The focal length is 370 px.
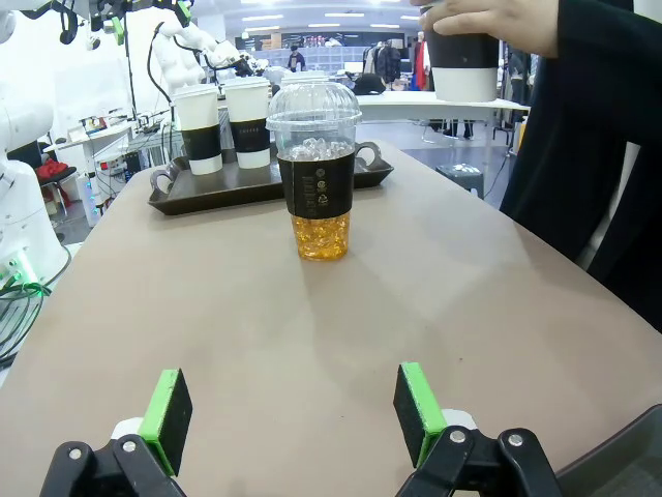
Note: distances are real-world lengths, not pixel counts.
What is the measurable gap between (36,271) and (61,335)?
469mm

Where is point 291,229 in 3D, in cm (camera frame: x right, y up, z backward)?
(-5.0, 3.7, -46.3)

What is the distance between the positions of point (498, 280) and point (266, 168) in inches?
19.34

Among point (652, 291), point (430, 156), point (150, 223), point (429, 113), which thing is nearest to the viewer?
point (652, 291)

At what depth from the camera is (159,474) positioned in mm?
69

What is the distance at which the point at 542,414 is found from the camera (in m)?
0.205

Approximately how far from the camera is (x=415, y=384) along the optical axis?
4.45 inches

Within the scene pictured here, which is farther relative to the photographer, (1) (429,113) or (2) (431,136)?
(2) (431,136)

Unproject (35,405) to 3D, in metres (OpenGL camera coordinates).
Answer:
(-0.235, -0.116, -0.213)

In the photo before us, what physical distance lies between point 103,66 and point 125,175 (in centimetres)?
92.0

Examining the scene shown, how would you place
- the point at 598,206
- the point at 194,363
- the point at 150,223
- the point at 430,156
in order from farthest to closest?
the point at 430,156
the point at 150,223
the point at 598,206
the point at 194,363

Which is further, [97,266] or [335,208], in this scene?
[97,266]

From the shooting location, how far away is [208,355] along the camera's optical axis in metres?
0.273

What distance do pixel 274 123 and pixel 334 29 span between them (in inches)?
237.65

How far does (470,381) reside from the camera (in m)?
0.239

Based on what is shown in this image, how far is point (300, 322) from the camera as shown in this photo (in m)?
0.306

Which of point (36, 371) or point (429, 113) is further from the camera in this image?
point (429, 113)

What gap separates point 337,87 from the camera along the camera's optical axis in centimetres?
31.6

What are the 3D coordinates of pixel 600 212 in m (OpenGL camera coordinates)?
(0.315, 0.054, -0.358)

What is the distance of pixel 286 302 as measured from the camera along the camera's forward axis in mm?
331

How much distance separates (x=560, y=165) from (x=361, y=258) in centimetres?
27.5

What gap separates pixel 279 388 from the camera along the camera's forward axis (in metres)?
0.244

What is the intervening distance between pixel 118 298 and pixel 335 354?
23.5 cm
